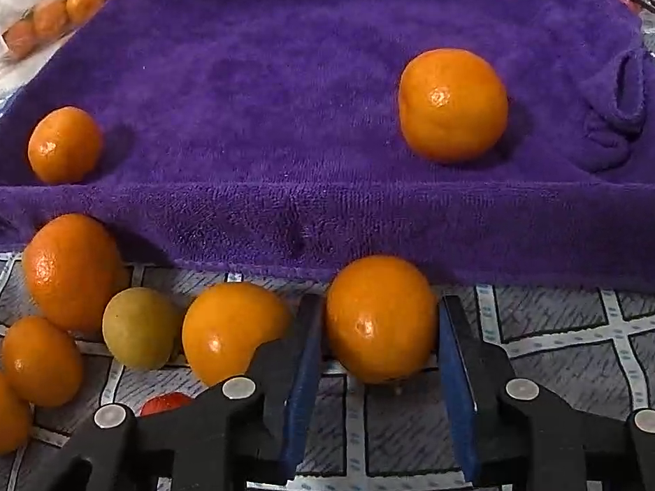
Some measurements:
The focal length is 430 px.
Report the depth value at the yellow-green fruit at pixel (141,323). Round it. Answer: ~11 cm
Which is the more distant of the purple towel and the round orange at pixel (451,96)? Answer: the purple towel
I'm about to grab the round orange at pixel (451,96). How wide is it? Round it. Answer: ~4 cm
